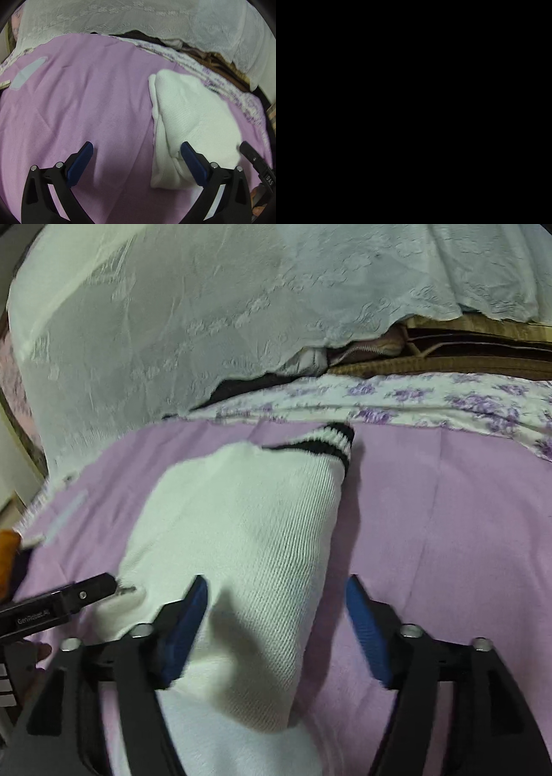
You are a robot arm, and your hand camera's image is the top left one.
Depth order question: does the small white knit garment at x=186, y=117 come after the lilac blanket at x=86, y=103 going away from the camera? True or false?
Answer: False
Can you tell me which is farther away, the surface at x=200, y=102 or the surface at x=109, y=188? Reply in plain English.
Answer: Looking at the surface at x=200, y=102 and the surface at x=109, y=188, the one further back is the surface at x=200, y=102.
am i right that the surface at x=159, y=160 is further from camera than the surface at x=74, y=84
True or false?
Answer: False
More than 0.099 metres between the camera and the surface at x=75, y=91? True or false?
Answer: True
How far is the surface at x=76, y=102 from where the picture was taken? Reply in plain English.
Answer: Relative to the camera, the surface at x=76, y=102 sits at a depth of 0.153 metres.
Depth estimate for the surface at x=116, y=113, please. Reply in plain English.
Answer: From where the picture was taken, the surface at x=116, y=113 is about 0.159 metres away.
